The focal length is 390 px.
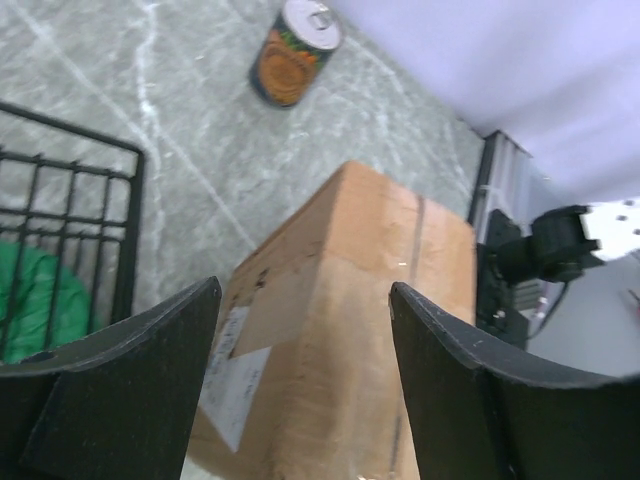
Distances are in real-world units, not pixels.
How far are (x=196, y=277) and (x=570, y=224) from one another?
0.443 meters

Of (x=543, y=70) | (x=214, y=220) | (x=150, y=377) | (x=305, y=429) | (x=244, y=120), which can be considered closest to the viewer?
(x=150, y=377)

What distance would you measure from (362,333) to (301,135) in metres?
0.364

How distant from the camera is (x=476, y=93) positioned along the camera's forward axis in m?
0.699

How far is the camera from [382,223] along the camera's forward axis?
214 millimetres

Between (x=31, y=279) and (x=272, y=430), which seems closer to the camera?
(x=272, y=430)

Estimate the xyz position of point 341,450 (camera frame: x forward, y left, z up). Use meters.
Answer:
(0.159, -0.009, -0.085)

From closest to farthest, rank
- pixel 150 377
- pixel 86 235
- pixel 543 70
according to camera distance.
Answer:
pixel 150 377
pixel 86 235
pixel 543 70

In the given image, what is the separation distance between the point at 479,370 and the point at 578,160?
0.833 metres

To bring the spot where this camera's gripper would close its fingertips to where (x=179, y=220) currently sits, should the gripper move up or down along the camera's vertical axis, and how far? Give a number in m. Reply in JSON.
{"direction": "up", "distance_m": 0.039}

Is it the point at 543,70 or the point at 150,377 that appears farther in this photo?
the point at 543,70

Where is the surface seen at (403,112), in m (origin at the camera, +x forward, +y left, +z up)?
(0.619, -0.134, 0.206)

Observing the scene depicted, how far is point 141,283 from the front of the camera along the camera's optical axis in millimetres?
349

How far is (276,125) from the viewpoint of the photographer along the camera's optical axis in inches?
19.02

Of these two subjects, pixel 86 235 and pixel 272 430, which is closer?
pixel 272 430

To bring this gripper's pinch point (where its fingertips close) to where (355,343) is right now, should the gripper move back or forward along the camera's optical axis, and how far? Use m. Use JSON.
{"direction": "forward", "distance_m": 0.031}

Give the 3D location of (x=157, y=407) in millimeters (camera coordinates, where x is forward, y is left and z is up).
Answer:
(94, 39, -40)

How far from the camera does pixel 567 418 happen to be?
0.157ft

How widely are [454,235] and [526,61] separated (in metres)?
0.548

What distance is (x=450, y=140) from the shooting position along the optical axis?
2.155 feet

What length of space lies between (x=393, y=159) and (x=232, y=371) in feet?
1.386

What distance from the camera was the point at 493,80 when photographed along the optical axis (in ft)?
2.200

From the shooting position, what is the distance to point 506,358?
0.077 meters

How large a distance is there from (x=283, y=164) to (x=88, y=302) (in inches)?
11.60

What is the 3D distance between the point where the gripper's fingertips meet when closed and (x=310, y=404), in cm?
5.0

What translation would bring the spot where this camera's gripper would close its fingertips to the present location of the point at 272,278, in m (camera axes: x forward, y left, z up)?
(0.097, 0.023, -0.005)

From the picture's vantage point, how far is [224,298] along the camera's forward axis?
35.0 centimetres
